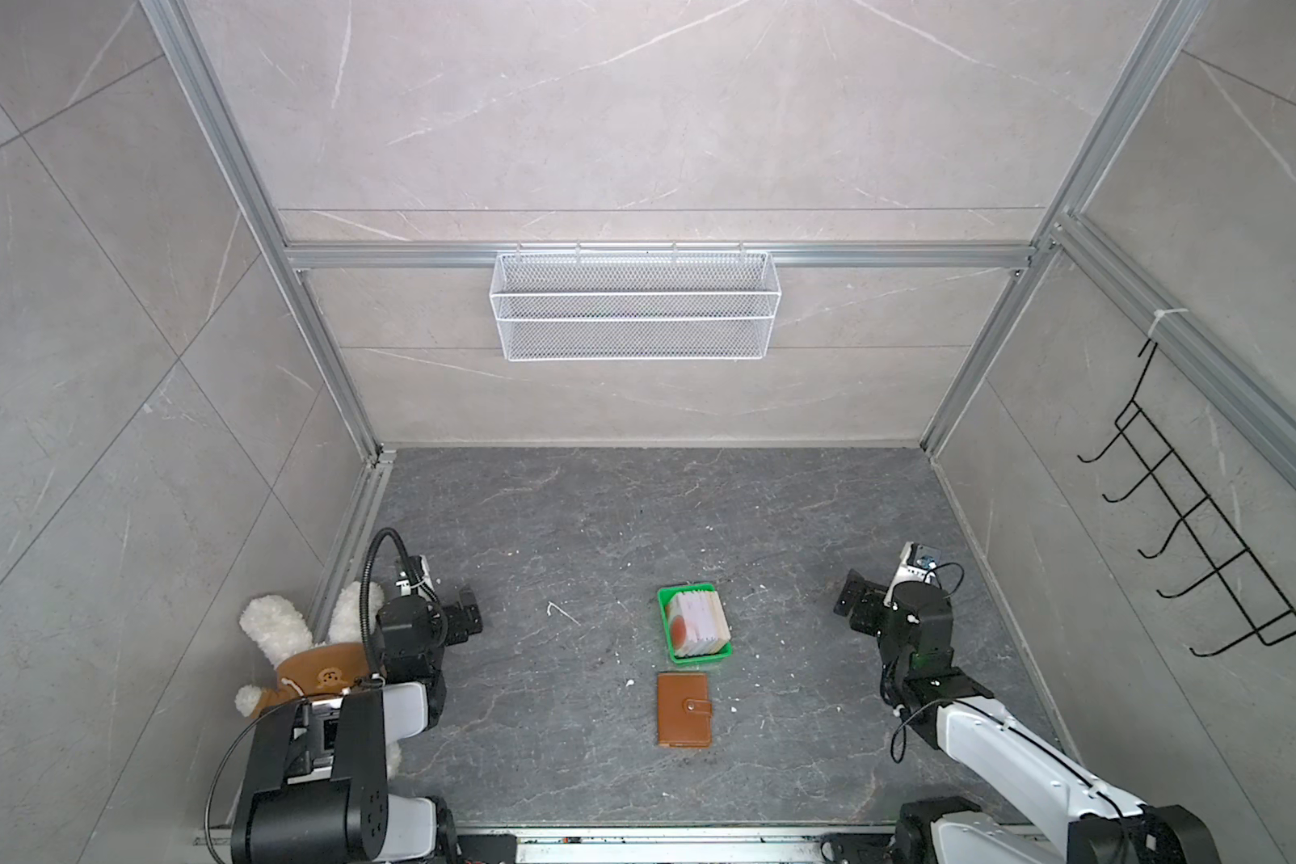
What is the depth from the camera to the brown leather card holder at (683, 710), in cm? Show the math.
Actual span ≈ 11.0 cm
Edges: (683, 671), (683, 748)
Span in the image = 748 - 671 = 77 px
Focal length ≈ 590 px
Distance = focal length · actual span / span in the image = 590 · 11.0 / 77 = 84.3 cm
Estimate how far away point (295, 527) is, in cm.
100.4
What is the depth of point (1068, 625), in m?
0.92
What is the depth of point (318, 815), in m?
0.43
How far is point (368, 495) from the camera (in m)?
1.19
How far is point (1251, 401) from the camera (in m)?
0.61
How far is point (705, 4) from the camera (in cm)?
70.5
